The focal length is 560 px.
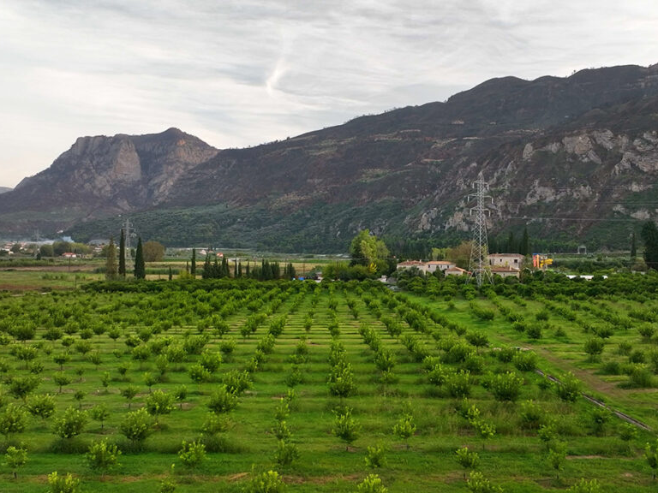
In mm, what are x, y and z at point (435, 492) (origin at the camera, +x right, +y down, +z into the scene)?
(3590, 8283, 18609)

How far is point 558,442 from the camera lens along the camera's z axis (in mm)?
20476

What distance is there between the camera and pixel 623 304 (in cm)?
6802

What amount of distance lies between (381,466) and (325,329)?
33.7 metres

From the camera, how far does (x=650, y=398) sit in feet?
93.2

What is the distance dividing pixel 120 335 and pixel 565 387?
37.4 meters

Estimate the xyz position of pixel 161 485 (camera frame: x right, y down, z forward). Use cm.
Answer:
(-513, 738, 1762)

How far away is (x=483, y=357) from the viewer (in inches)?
1456

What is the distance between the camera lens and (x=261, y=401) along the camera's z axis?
28416mm

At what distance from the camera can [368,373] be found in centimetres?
3397

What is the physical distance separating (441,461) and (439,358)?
14816 millimetres

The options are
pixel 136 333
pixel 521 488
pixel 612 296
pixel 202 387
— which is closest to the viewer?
pixel 521 488

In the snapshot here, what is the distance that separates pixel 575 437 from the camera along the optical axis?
76.8ft

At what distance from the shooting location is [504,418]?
25.0 meters

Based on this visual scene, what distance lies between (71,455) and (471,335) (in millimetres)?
27041

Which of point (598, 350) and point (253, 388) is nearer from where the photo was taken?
point (253, 388)

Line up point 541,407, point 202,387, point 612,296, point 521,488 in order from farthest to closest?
point 612,296 → point 202,387 → point 541,407 → point 521,488

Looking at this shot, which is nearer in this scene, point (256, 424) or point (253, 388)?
point (256, 424)

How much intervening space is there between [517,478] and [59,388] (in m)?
24.6

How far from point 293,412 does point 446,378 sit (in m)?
8.20

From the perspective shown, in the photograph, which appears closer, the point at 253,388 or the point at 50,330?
the point at 253,388

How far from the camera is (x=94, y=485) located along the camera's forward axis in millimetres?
19275

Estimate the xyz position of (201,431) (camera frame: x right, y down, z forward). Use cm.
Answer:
(-525, 771, 2364)
